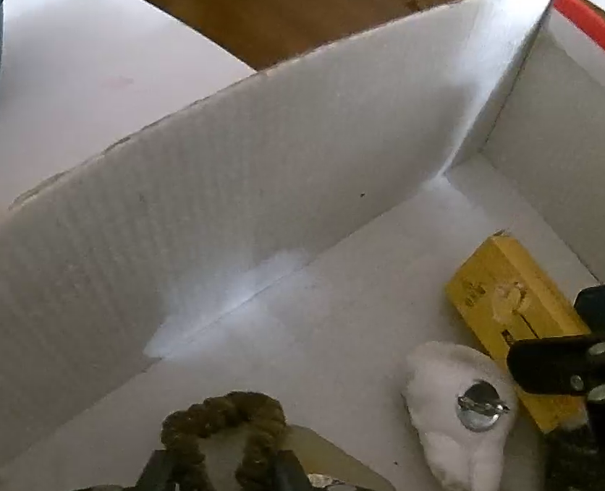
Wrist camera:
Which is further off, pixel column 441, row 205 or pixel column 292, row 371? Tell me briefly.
Looks like pixel column 441, row 205.
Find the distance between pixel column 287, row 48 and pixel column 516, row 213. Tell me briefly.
Somewhere around 1352mm.
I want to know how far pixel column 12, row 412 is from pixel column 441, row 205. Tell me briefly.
approx 202mm
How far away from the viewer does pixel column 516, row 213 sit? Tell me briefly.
Its depth is about 260mm.
